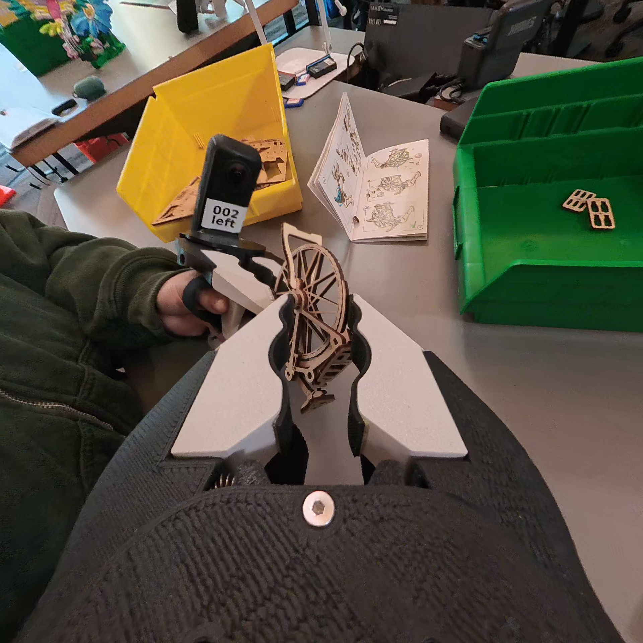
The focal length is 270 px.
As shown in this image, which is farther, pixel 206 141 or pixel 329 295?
pixel 206 141

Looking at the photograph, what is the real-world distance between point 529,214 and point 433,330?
0.576 feet

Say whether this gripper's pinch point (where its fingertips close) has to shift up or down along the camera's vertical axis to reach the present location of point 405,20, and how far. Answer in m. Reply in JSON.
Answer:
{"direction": "up", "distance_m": 0.530}

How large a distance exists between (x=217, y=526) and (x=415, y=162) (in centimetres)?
41.5

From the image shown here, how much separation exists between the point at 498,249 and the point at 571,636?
311mm

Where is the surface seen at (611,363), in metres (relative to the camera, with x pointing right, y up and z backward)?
(0.231, -0.034, -0.214)

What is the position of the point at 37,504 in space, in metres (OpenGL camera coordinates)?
(-0.174, -0.112, -0.165)

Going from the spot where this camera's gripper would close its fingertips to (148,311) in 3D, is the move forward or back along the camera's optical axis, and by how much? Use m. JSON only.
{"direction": "forward", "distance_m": 0.103}

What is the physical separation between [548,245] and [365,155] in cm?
27.4

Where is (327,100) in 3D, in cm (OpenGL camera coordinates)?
(1.1, 41.5, -50.8)

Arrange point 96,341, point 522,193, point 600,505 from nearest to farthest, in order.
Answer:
point 600,505
point 96,341
point 522,193

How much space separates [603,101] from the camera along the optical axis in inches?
9.47

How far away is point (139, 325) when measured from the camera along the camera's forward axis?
0.275 meters

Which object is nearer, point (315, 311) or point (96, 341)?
point (315, 311)

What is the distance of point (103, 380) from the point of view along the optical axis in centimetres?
25.0

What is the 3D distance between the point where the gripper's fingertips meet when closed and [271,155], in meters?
0.375

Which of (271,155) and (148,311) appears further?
(271,155)

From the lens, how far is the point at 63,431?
0.195 meters

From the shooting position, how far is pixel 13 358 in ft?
0.672

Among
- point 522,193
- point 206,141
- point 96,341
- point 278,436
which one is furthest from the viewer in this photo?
point 206,141

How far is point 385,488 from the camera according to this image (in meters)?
0.053

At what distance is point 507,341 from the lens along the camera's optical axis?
0.786 feet

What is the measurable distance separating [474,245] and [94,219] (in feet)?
2.060

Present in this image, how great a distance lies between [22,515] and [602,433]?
382 millimetres

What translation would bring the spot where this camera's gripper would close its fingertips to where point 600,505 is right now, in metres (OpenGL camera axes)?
(0.186, -0.136, -0.026)

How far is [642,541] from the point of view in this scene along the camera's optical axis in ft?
0.549

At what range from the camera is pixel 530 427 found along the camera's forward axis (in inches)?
8.15
